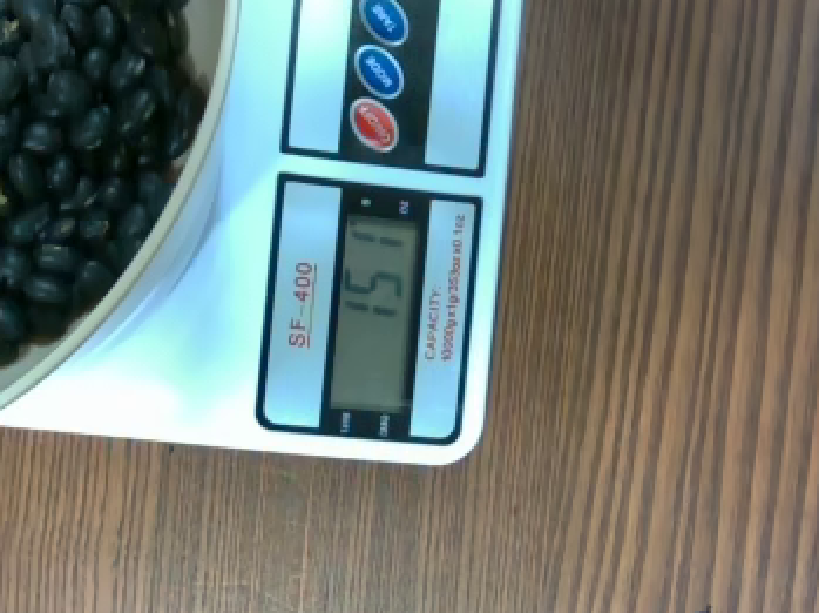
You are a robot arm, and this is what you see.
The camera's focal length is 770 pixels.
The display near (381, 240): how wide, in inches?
Roughly 0.8 in

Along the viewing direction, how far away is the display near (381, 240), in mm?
Roughly 203 mm

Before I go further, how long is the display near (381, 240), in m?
Roughly 0.051 m

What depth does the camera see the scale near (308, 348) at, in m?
Roughly 0.202 m

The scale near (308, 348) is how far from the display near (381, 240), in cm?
Roughly 3.5 cm

